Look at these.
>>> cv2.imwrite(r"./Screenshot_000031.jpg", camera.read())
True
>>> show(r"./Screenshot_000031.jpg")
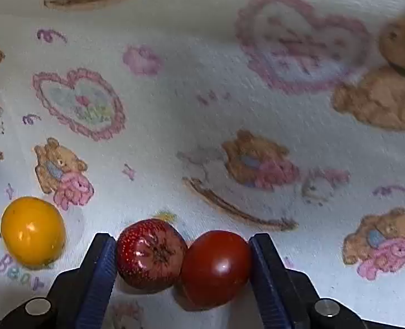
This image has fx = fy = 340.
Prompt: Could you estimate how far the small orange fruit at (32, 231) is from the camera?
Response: about 11.8 cm

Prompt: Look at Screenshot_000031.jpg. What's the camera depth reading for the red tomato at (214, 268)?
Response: about 10.7 cm

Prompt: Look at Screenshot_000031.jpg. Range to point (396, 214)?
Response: about 10.5 cm

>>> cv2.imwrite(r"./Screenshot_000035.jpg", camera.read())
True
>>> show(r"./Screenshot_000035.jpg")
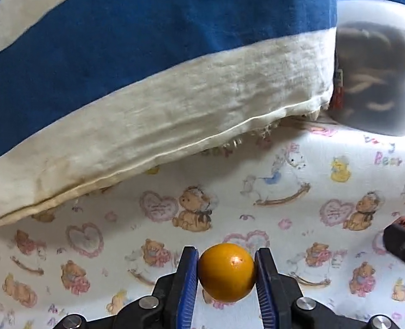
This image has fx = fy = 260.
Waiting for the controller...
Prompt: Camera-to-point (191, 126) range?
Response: about 12.2 cm

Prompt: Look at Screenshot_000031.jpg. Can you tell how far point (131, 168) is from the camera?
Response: about 12.5 cm

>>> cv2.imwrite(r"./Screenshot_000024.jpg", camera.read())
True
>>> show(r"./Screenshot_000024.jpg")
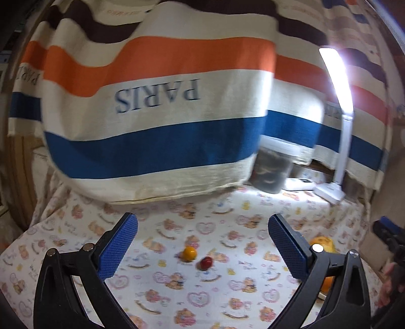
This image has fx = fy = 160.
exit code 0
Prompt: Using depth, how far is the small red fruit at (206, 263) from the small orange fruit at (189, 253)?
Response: about 3.7 cm

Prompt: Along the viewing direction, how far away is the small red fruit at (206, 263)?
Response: about 24.5 cm

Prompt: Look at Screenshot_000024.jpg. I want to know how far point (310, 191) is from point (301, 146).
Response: about 12.7 cm

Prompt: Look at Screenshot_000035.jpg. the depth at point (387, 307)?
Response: about 15.9 cm

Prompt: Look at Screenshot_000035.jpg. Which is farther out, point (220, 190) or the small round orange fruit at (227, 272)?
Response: point (220, 190)

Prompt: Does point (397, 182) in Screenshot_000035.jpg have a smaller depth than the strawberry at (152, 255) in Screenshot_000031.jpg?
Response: no

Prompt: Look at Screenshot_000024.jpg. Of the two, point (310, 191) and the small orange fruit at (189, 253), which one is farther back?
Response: point (310, 191)

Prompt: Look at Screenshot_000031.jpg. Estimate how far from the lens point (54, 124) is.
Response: about 12.1 cm

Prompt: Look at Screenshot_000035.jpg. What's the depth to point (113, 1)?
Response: about 10.8 cm

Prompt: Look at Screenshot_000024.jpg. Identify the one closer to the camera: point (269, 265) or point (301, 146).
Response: point (269, 265)

